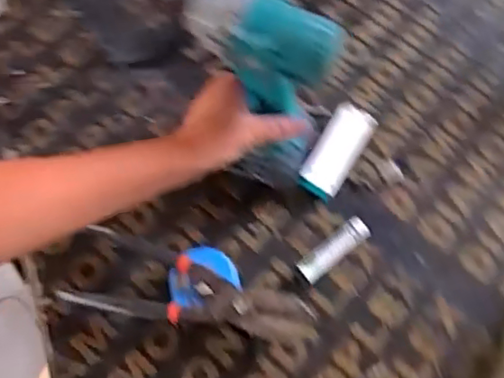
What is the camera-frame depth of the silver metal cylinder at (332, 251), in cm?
62.0
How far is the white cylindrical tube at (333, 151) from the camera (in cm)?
66.4
